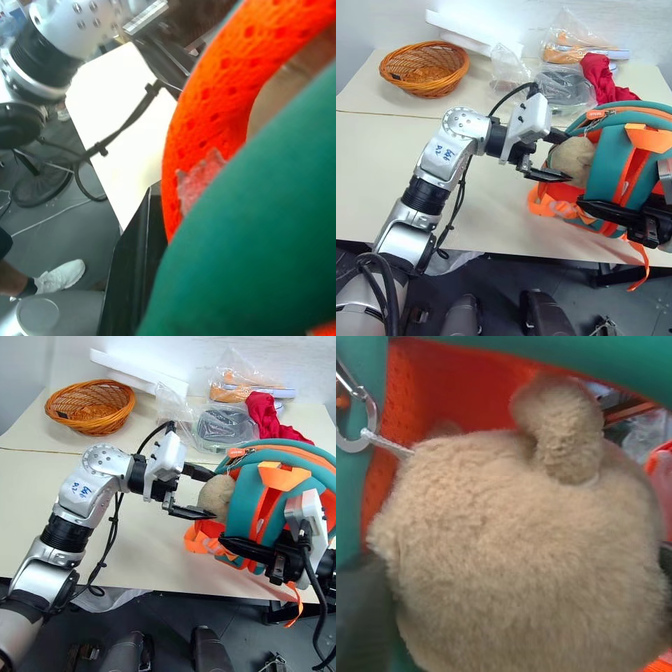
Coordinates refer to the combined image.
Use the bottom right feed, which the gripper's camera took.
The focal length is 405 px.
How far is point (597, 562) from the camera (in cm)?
7.9
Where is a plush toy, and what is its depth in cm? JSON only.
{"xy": [526, 571], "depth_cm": 7.7}
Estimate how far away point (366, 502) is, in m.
0.094
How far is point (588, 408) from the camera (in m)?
0.081
